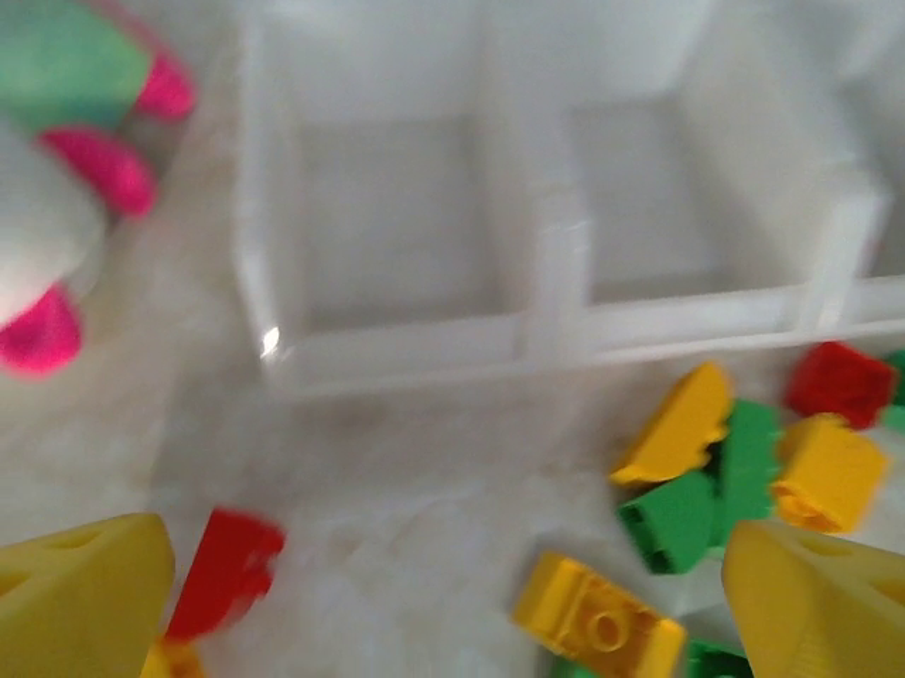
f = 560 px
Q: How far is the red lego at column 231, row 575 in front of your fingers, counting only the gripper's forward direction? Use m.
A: 0.075 m from the fingertips.
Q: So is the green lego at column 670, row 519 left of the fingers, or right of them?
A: right
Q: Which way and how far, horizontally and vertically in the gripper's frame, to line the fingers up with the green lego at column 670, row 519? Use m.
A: Aligning the claw with the green lego at column 670, row 519 in the gripper's own frame takes 0.087 m to the right and 0.084 m down.
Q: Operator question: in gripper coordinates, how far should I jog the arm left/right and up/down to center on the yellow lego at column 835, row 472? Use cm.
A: Go 15.8 cm to the right and 7.4 cm down.
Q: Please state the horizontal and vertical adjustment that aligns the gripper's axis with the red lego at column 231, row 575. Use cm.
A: In the end effector's frame, pointing the fingers straight at the red lego at column 231, row 575 calls for a shift of 7.9 cm to the left and 9.4 cm down.
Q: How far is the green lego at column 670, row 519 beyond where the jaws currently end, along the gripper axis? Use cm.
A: About 9.5 cm.
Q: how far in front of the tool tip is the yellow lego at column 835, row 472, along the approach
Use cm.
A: That'd be 11.0 cm.
